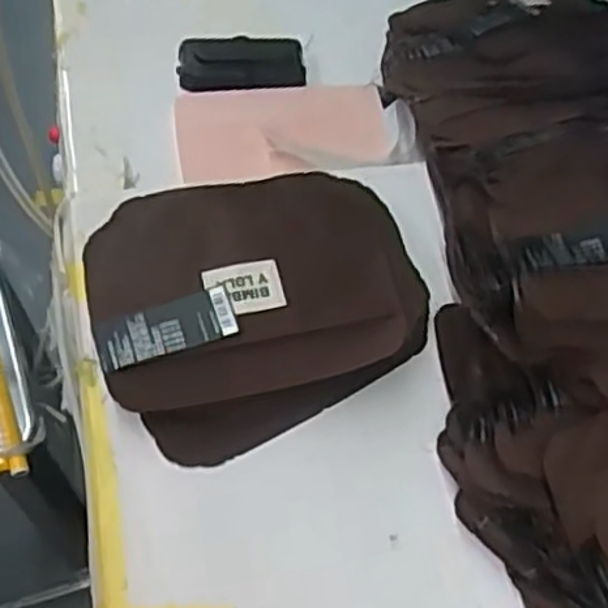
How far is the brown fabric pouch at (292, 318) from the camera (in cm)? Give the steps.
Edge pixels: (88, 314), (428, 314)
True size ≈ 23.3 cm
Size in pixels = 428 − 88 = 340 px
Focal length ≈ 840 px
Distance = focal length × true size ÷ size in pixels = 840 × 23.3 ÷ 340 = 57.6 cm
